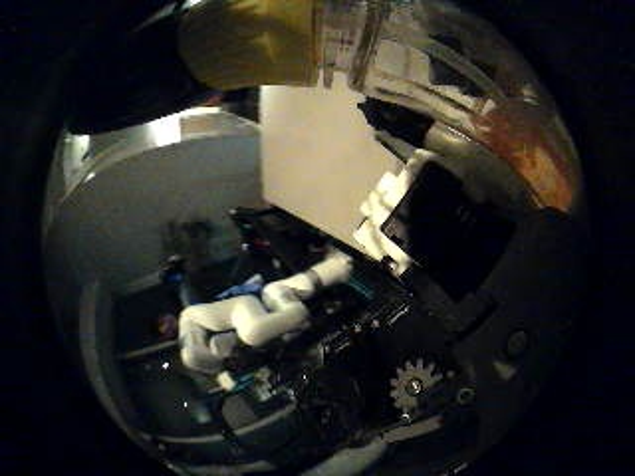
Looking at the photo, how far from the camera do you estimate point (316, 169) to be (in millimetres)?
510

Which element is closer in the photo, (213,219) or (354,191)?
(354,191)

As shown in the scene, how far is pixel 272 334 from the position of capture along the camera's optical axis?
31.9 centimetres

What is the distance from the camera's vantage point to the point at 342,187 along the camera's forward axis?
44.2 centimetres

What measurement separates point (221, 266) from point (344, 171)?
2286mm

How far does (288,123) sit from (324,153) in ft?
0.936

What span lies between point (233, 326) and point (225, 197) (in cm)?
183.1

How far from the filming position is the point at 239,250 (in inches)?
90.28

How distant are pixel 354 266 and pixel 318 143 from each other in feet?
1.520

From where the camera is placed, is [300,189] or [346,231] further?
[300,189]

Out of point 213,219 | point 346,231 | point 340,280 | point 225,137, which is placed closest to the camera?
point 346,231

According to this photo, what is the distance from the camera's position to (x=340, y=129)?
38.0cm

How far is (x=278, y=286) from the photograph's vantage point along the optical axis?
1.496ft

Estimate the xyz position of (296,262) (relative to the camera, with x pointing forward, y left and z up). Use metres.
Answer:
(0.659, 0.085, -0.128)

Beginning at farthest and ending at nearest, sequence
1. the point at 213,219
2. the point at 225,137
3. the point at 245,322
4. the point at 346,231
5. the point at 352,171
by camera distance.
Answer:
1. the point at 213,219
2. the point at 225,137
3. the point at 346,231
4. the point at 352,171
5. the point at 245,322

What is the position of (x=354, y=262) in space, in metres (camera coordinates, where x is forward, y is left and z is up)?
(0.542, -0.144, -0.107)

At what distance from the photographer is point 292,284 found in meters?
0.479

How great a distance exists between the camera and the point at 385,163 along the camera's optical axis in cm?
31.4

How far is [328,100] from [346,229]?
42.8 centimetres

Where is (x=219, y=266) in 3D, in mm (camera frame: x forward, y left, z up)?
(1985, 1453, -491)

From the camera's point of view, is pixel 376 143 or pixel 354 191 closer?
pixel 376 143

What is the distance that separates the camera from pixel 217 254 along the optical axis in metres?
2.056

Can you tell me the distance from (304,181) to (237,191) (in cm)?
159.4
